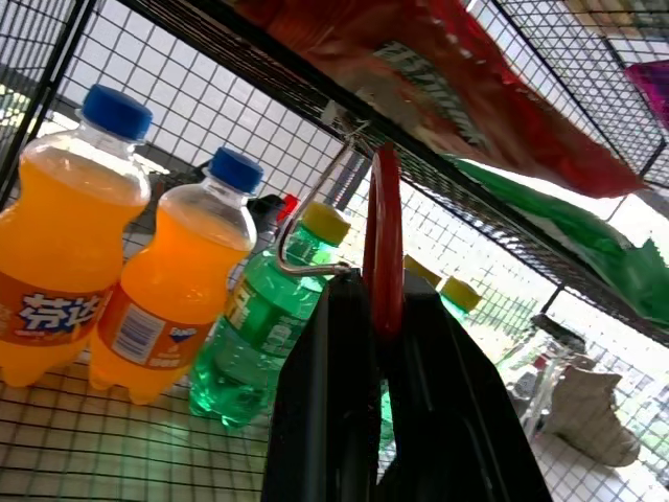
**Estimate the true distance between the spot at pixel (197, 292) and the spot at pixel (198, 372).**
6.3cm.

**Which is farther out, the spot at pixel (197, 292) or the spot at pixel (35, 178)?**
The spot at pixel (197, 292).

**How far is the spot at pixel (587, 485) from me, looking through this camera?**
54.8cm.

**nearer the camera? the spot at pixel (622, 427) or the spot at pixel (239, 483)**
The spot at pixel (239, 483).

**does the spot at pixel (71, 445) exceed 47cm in distance from the camera**
No.

**how far away is the spot at pixel (622, 427) from the spot at pixel (587, 485)**
17.1cm.

